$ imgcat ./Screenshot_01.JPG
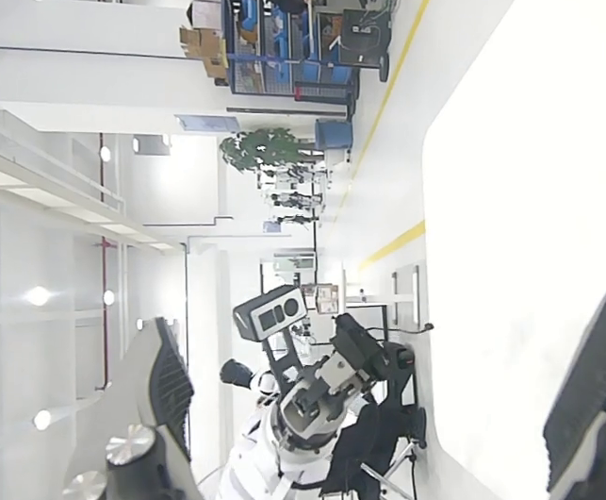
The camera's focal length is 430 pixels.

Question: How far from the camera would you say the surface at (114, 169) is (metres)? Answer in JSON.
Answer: {"estimate_m": 7.98}

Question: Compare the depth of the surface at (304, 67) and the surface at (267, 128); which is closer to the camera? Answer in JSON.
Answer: {"estimate": "surface at (304, 67)"}

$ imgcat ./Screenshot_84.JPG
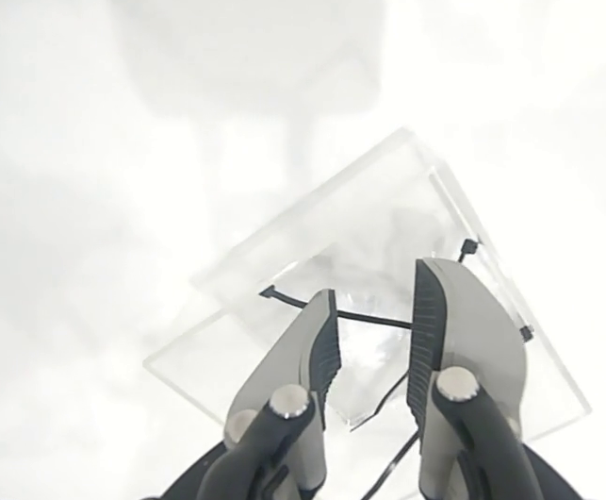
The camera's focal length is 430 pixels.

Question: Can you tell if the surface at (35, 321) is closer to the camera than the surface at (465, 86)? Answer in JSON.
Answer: {"estimate": false}

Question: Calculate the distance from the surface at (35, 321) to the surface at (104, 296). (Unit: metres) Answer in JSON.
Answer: {"estimate_m": 0.03}

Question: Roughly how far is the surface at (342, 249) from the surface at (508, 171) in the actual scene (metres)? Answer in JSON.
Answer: {"estimate_m": 0.06}

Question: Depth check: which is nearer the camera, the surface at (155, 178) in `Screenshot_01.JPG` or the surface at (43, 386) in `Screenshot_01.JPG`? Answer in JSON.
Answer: {"estimate": "surface at (43, 386) in `Screenshot_01.JPG`"}

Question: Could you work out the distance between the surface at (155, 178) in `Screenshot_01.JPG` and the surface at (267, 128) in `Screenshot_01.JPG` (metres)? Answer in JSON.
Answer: {"estimate_m": 2.99}

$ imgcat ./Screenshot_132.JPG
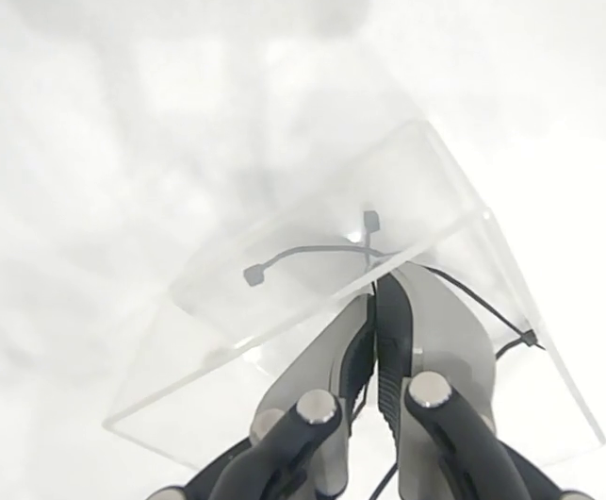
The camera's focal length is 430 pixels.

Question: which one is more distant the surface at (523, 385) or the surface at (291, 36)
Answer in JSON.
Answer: {"estimate": "surface at (523, 385)"}

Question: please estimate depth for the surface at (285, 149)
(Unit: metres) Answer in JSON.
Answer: {"estimate_m": 0.10}

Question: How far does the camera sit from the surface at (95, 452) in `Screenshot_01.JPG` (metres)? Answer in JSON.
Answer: {"estimate_m": 0.09}

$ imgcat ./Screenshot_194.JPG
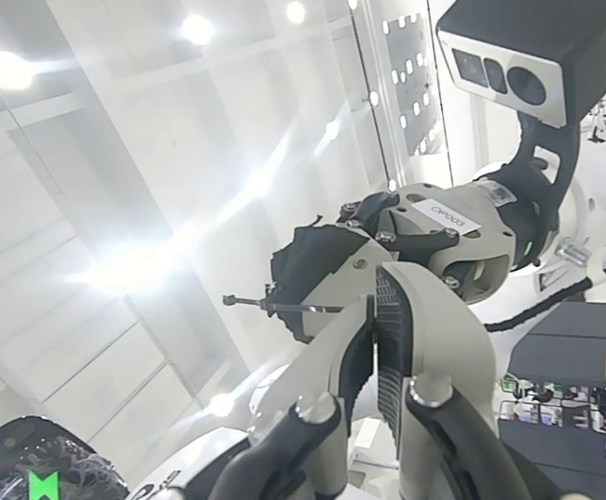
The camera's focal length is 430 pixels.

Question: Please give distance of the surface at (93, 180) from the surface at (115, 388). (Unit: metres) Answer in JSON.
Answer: {"estimate_m": 2.26}

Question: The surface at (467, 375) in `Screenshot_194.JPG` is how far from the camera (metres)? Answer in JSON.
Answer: {"estimate_m": 0.09}

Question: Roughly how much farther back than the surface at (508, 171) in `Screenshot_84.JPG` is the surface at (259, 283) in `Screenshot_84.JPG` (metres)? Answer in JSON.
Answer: {"estimate_m": 0.03}

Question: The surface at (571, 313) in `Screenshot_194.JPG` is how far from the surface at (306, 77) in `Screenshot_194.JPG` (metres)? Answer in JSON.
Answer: {"estimate_m": 4.90}

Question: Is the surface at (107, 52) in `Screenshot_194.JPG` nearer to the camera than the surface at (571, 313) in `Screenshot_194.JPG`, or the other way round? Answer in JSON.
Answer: {"estimate": "surface at (571, 313) in `Screenshot_194.JPG`"}

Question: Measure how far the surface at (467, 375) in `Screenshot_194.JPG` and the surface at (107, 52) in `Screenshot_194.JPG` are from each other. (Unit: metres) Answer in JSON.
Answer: {"estimate_m": 5.49}

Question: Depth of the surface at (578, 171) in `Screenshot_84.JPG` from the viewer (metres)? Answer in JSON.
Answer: {"estimate_m": 0.12}

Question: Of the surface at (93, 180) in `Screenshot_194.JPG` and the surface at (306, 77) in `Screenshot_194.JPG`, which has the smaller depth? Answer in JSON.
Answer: {"estimate": "surface at (93, 180) in `Screenshot_194.JPG`"}

